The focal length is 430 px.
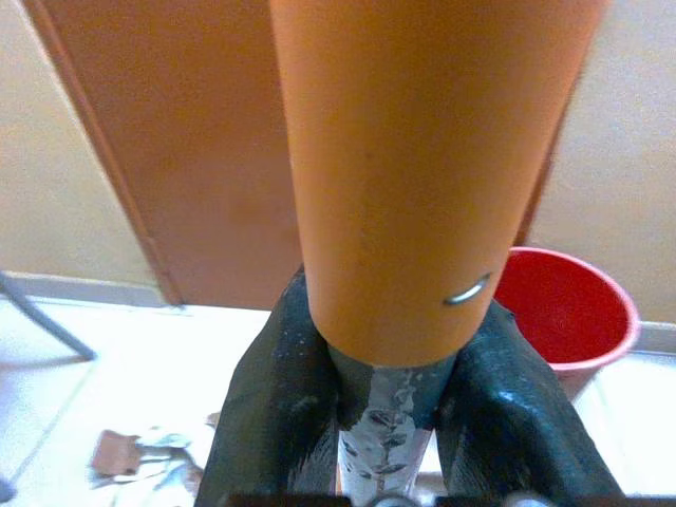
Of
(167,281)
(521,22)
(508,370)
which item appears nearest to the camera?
(521,22)

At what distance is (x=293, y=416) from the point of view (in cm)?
5.7

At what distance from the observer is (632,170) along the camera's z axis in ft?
2.30

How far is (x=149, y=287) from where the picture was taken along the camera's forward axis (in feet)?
3.54

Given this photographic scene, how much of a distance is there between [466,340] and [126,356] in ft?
3.60

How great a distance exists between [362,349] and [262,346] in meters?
0.02

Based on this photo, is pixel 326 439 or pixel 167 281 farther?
pixel 167 281

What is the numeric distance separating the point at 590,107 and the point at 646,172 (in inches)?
6.38

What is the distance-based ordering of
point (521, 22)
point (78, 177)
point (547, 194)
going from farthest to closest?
1. point (78, 177)
2. point (547, 194)
3. point (521, 22)

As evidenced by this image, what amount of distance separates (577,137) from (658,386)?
0.56 meters

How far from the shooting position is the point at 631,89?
61.7 cm

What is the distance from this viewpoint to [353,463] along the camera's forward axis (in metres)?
0.09

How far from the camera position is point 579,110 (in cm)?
64.9

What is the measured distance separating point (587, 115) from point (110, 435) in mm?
1001

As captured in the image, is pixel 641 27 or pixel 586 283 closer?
pixel 641 27

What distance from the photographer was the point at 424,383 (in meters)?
0.06

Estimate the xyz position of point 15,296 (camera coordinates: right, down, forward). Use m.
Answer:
(-0.652, 0.082, 0.851)

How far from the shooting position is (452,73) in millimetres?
41

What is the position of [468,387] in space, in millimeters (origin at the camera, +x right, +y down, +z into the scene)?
(19, 19, 63)

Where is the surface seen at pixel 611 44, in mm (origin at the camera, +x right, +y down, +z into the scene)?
(369, -288, 584)

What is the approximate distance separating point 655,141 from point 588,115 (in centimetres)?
11.5

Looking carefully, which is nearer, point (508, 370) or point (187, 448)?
point (508, 370)

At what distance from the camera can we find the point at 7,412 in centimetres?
91.5
